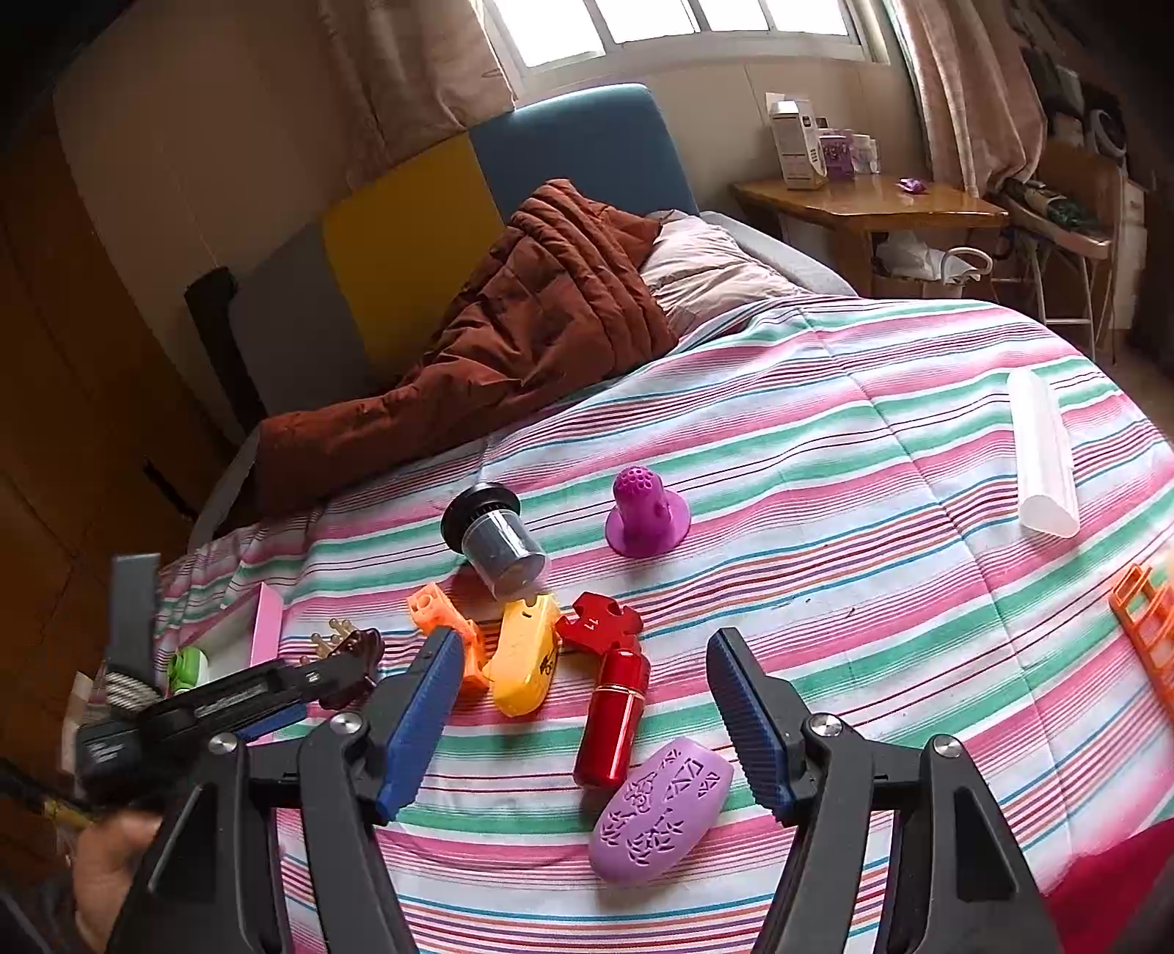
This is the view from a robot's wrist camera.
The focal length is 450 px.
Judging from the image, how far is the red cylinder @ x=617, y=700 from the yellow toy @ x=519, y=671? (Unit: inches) 2.1 in
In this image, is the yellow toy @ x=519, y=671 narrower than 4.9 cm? Yes
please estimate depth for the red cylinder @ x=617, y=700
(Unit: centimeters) 19.5 cm
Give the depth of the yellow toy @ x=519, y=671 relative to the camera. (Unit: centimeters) 21.8 cm
